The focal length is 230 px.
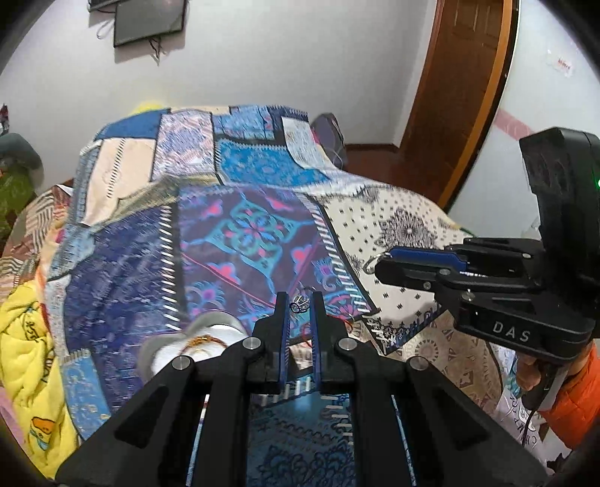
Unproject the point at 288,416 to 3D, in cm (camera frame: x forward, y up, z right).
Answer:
(14.9, -14.3, -1.1)

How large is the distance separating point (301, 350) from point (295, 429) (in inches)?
3.06

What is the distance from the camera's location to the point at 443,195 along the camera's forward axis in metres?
1.12

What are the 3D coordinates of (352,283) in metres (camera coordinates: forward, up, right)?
(0.273, -0.051, 0.063)

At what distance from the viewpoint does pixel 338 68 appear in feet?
4.20

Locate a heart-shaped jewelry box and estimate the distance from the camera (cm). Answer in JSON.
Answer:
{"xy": [176, 348], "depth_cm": 15.5}

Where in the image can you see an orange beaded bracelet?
(204, 340)

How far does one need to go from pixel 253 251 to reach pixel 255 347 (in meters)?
0.19

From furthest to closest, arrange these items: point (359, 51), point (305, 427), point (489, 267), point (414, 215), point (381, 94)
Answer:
point (381, 94)
point (359, 51)
point (414, 215)
point (305, 427)
point (489, 267)

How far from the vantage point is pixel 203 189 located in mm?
322

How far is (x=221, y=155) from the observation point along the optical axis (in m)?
0.54

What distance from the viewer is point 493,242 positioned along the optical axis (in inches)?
5.13

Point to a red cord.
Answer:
(347,320)

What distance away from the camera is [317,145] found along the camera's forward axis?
0.73 meters

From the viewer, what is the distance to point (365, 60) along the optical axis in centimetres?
128.3

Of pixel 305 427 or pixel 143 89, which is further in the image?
pixel 143 89

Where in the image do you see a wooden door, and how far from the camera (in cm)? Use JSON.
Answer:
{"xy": [461, 86], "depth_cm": 115.2}

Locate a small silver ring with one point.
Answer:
(300, 302)

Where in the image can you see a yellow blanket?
(26, 360)

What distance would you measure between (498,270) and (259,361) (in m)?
0.16

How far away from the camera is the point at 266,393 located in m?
0.07

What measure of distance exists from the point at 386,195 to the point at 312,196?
0.431 feet
